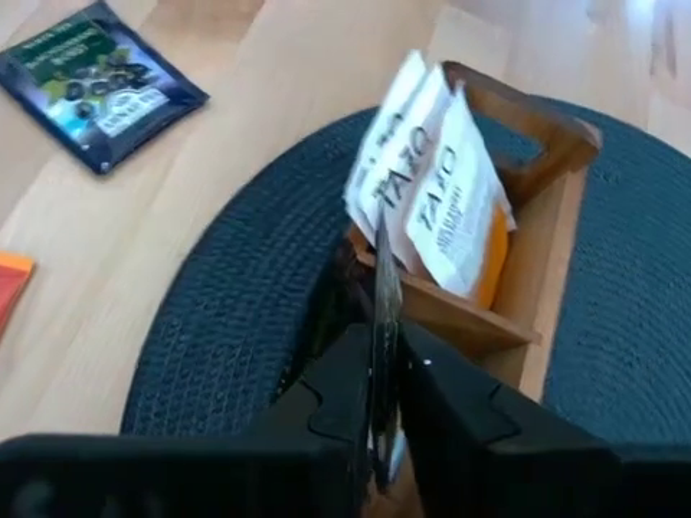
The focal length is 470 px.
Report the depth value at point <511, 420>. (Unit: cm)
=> 6.4 centimetres
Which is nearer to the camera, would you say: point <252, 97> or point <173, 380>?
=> Point <173, 380>
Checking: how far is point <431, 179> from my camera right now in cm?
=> 15.6 centimetres
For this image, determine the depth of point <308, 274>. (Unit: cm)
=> 20.4 centimetres
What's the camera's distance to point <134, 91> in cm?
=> 21.2 centimetres
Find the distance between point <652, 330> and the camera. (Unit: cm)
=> 23.6 centimetres
